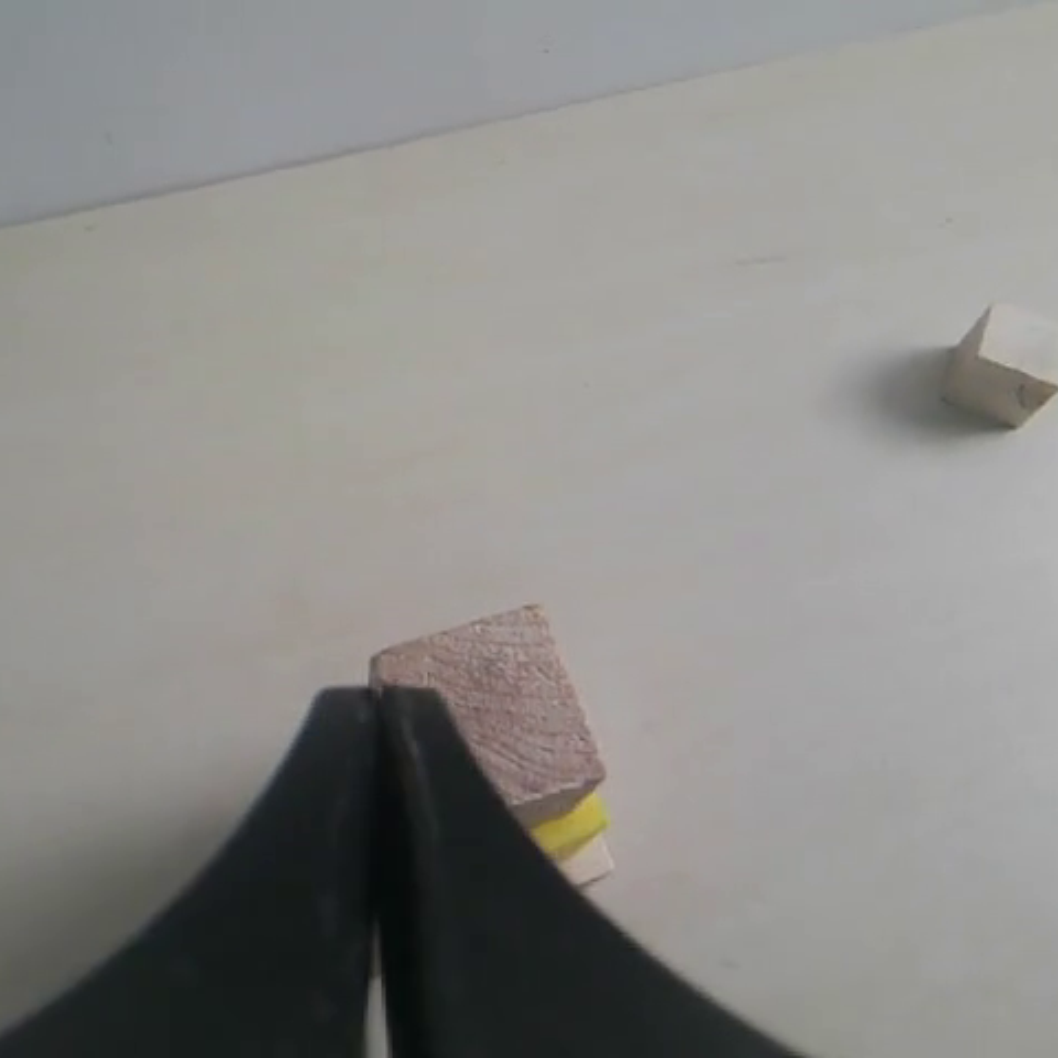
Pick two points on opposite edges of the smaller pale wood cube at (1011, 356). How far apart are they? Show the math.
Actual size ≈ 5.4 cm
Edge pixels: (988, 417), (1029, 313)
Size in pixels = sqrt((1029 - 988)^2 + (417 - 313)^2) = 112 px
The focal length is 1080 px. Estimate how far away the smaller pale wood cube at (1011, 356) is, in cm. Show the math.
Distance from the camera = focal length * actual size / size in pixels = 1080 * 5.4 / 112 = 52.1 cm
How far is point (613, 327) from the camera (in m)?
0.581
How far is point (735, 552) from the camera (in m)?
0.521
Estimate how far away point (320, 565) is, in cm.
51.0
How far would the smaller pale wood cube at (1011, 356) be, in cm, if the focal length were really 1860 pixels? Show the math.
Distance from the camera = focal length * actual size / size in pixels = 1860 * 5.4 / 112 = 89.7 cm
